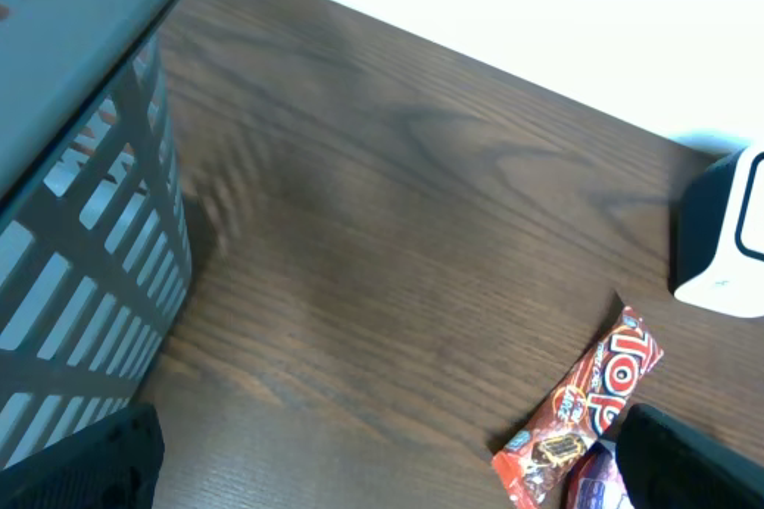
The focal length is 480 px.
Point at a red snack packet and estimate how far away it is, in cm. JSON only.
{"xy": [583, 405], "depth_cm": 34.7}
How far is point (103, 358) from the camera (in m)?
0.20
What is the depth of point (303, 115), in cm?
39.9
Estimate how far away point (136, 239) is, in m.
0.18
